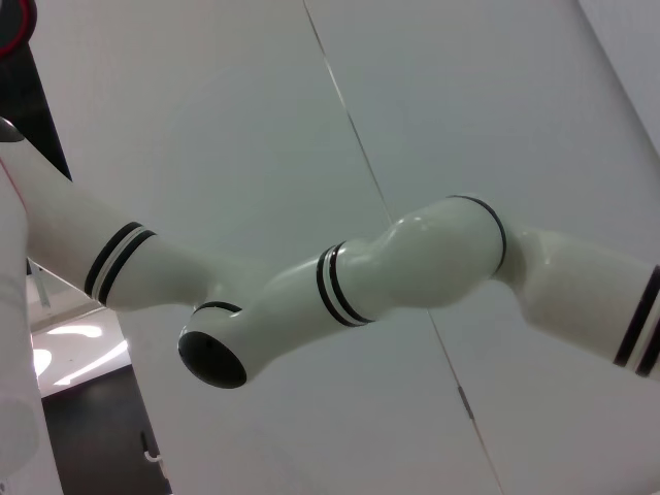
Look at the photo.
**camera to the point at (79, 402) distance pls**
3554 mm.

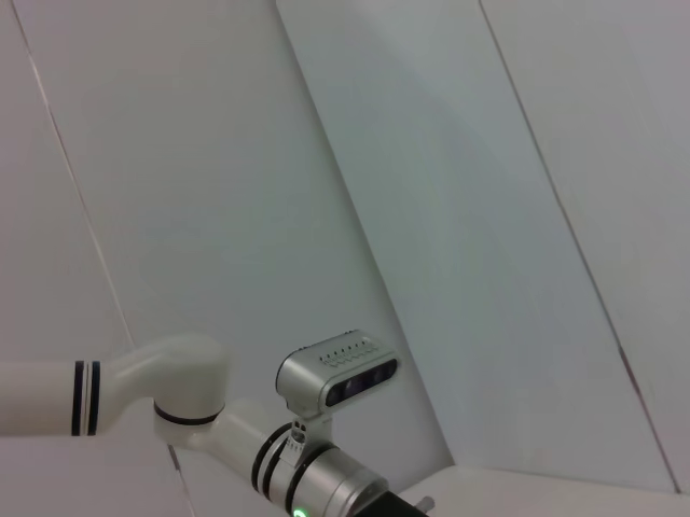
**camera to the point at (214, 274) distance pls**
1002 mm.

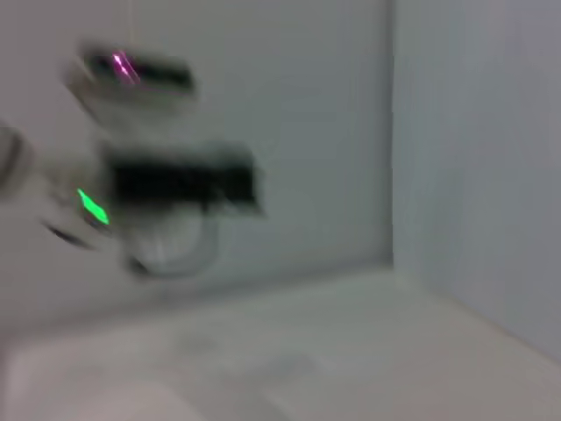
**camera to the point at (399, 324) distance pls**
638 mm.

